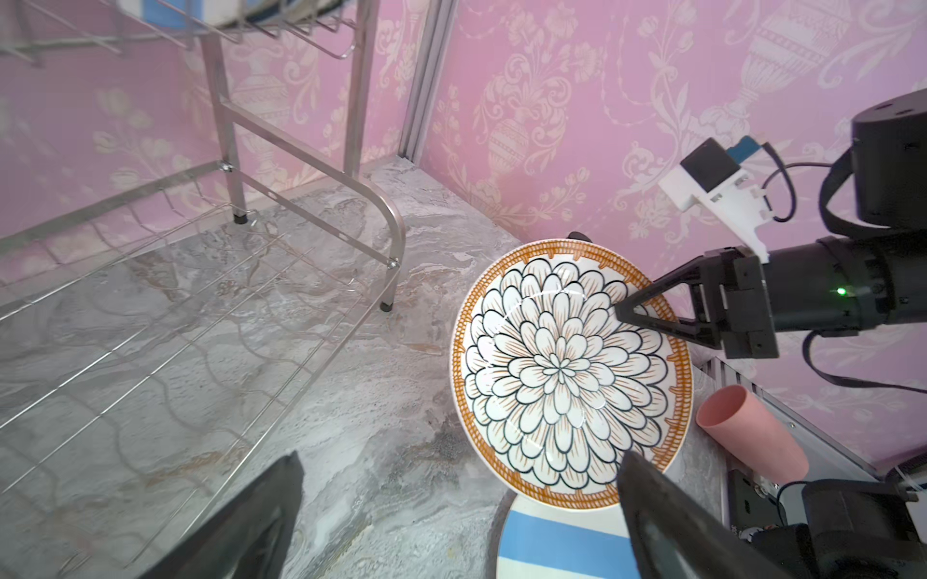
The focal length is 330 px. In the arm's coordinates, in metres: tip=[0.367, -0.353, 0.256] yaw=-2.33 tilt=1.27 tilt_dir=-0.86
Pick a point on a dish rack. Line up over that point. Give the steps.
Dish rack: pixel (159, 360)
Where the gripper would land: (358, 577)
Error right in the image ≈ -0.213 m
Error up in the image ≈ 0.143 m
Image right, in the arm's axes = (cos(yaw), sin(yaw)) = (cos(-2.33), sin(-2.33)) = (-0.688, -0.725)
Image up, in the arm's axes = (-sin(yaw), cos(yaw)) = (0.725, -0.688)
Move = error right · image right + error up · image up = -0.213 · (-0.688, -0.725) + 0.143 · (0.725, -0.688) = (0.250, 0.056) m
Target = tip + move = (0.367, -0.353) + (0.250, 0.056) = (0.617, -0.297) m
Distance to move = √(0.250² + 0.056²) = 0.256 m
Lined up to begin with (within 0.02 m)? 0.256 ≥ 0.02, so no
